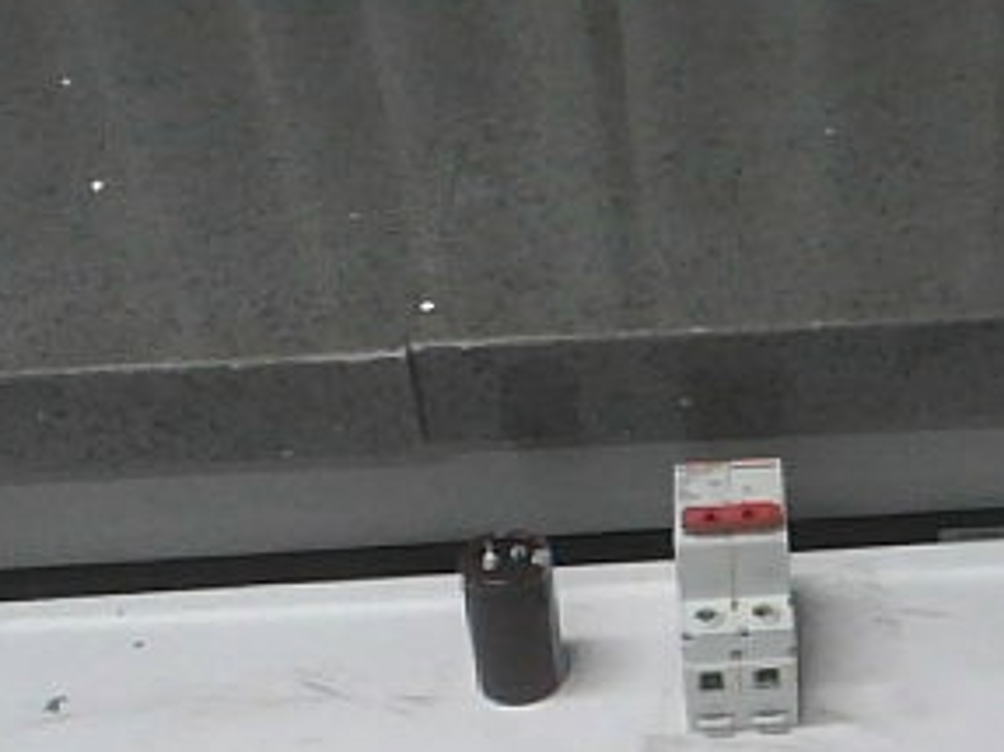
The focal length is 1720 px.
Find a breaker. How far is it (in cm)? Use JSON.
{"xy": [729, 505], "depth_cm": 52.5}
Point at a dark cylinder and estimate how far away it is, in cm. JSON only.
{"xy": [505, 568], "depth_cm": 53.8}
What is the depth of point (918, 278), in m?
0.59
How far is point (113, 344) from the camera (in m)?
0.58
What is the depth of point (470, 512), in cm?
61.5
